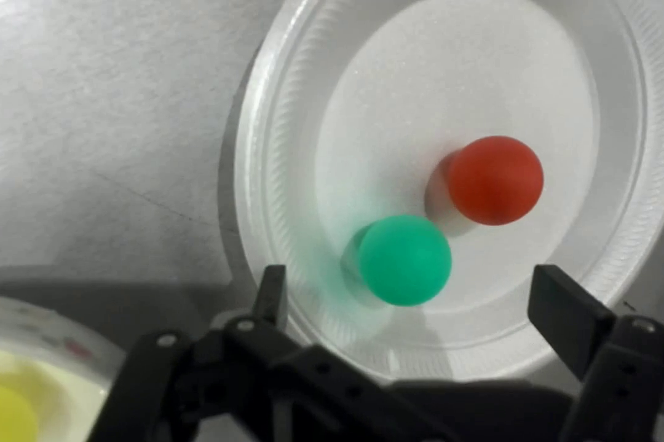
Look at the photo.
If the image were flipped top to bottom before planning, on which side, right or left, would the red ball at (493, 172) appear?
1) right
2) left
1)

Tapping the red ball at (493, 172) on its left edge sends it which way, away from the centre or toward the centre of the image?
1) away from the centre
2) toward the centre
1)

